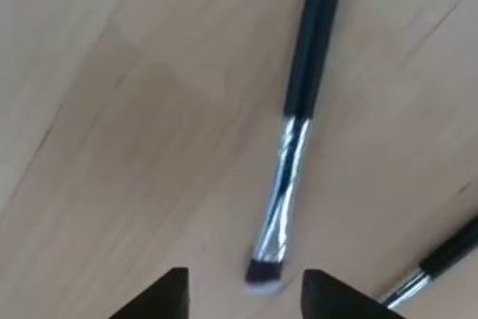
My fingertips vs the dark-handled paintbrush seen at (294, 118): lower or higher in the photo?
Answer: The fingertips are lower in the photo.
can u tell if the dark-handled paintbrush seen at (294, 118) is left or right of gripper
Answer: Right!
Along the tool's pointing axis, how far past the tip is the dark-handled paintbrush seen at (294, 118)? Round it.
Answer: 0.02 meters forward.
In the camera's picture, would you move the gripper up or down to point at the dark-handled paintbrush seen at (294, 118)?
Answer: It's up.
